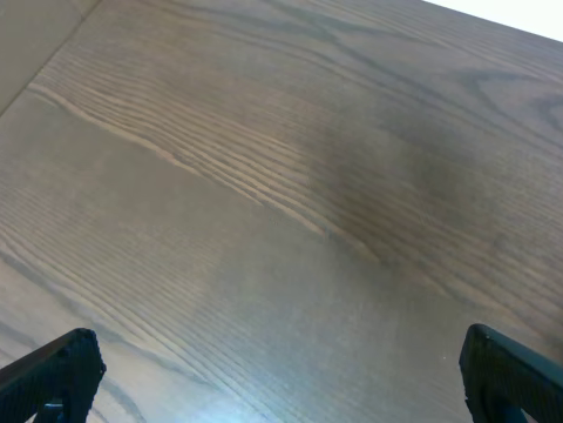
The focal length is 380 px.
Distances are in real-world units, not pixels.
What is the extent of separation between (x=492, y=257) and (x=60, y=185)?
48.8cm

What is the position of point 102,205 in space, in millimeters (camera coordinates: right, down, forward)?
(-208, -8, 436)

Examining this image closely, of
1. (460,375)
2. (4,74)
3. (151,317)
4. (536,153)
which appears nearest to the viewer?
(460,375)

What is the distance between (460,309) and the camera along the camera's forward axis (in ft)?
1.219

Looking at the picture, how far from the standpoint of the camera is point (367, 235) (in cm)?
40.3

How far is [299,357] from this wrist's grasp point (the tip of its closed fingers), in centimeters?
29.2

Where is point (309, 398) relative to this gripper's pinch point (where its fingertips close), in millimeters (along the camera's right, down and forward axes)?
(29, 140, 258)

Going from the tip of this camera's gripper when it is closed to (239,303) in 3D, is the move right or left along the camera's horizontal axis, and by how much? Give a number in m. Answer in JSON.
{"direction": "left", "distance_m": 0.039}

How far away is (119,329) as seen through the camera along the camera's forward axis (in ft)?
1.267

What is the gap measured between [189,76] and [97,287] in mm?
282

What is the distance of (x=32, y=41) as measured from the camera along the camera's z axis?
493 millimetres

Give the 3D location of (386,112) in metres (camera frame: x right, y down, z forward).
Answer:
(0.123, -0.117, 0.453)

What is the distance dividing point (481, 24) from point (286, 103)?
0.271 m

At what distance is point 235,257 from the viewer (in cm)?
40.4

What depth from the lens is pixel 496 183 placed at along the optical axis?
0.413m

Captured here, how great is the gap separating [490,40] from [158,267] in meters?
0.484

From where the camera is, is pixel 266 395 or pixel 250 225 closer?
pixel 266 395

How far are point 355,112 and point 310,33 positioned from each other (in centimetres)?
13.5

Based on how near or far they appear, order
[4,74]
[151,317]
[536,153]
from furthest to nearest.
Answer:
[4,74] → [536,153] → [151,317]

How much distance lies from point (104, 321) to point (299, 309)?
0.203 metres

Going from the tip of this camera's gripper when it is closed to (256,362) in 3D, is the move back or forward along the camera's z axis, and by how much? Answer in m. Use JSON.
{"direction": "forward", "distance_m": 0.272}

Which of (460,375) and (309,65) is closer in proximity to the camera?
(460,375)

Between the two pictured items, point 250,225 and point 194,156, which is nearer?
point 250,225

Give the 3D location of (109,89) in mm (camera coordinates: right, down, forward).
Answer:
(-227, -160, 493)

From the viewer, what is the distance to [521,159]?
42.1 cm

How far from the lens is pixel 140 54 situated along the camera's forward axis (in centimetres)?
51.1

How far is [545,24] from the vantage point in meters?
0.467
